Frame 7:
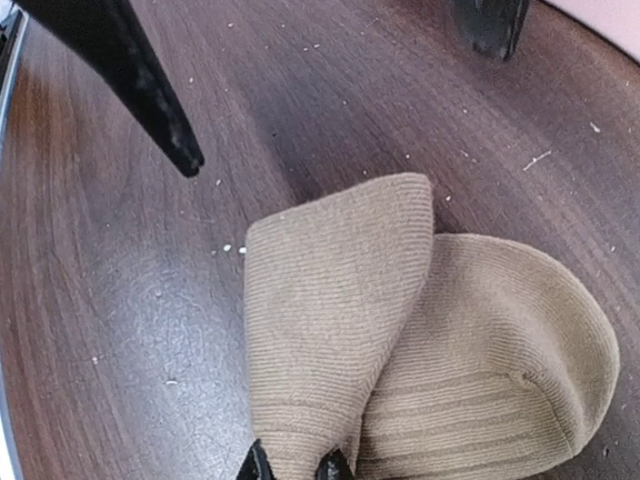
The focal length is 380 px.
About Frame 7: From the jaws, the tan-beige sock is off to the right as seen in the photo.
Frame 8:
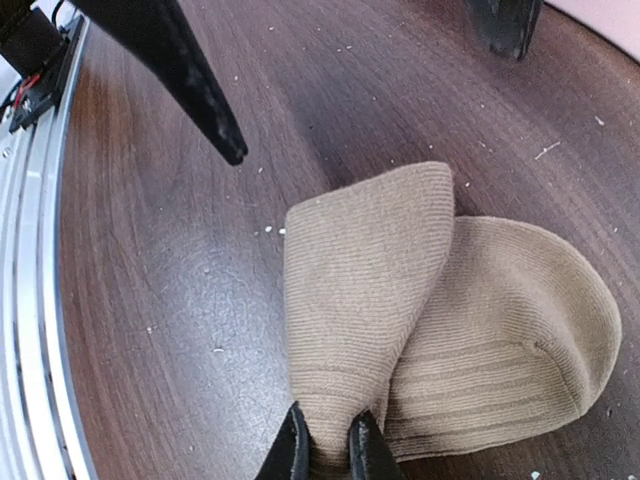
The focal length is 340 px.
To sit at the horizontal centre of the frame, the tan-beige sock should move left.
